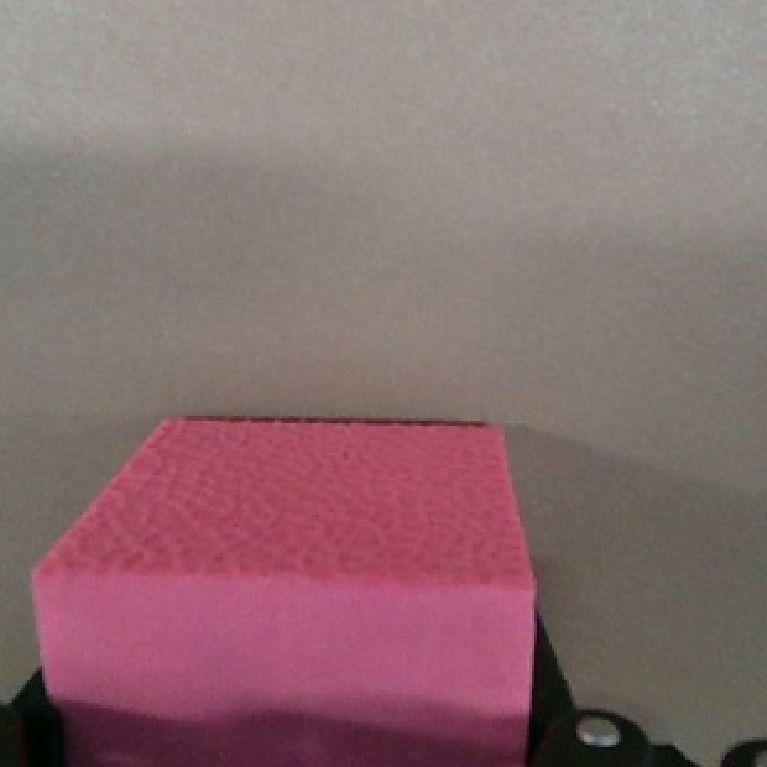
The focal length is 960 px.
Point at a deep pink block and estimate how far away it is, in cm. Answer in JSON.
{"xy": [288, 604], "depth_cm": 11.0}
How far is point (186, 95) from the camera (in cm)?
15.9
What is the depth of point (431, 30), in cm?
15.5
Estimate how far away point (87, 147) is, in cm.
16.2
